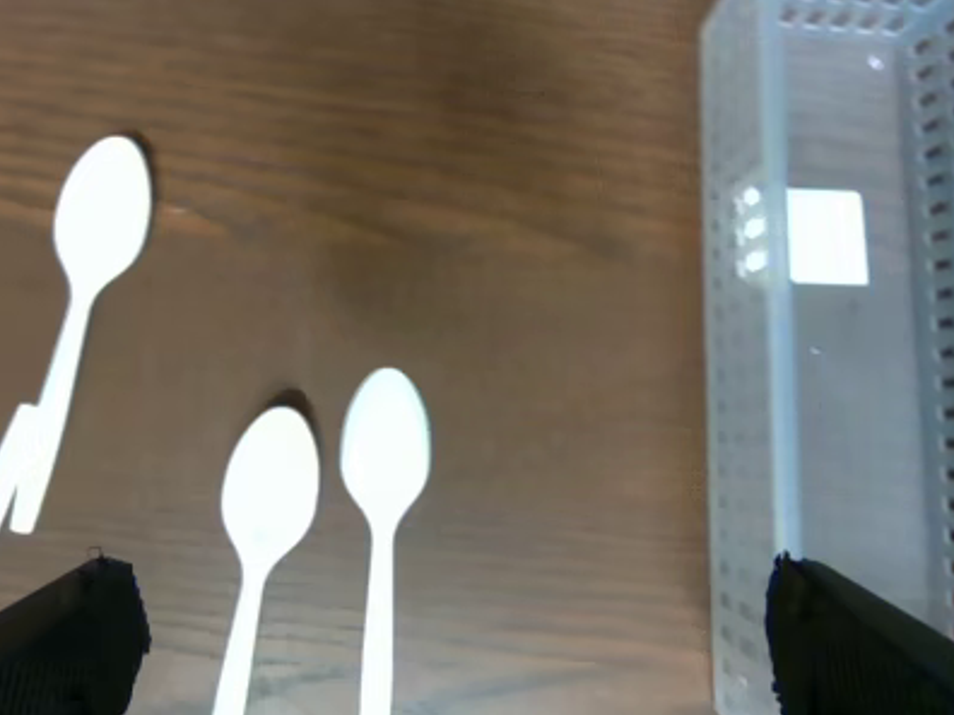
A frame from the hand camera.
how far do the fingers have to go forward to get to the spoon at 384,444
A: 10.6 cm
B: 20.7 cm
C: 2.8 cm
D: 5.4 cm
B
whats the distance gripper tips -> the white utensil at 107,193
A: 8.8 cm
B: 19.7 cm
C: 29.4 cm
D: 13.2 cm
C
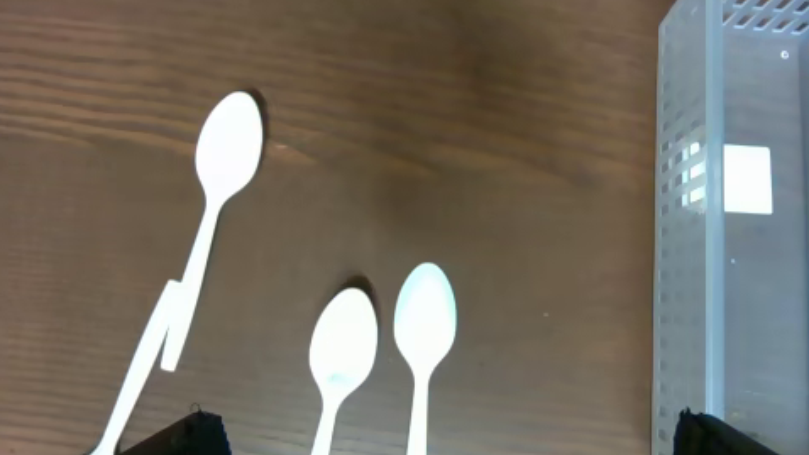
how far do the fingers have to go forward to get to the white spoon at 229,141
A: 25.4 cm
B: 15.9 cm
A
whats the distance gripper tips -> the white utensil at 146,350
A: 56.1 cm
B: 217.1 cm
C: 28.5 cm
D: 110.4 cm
C
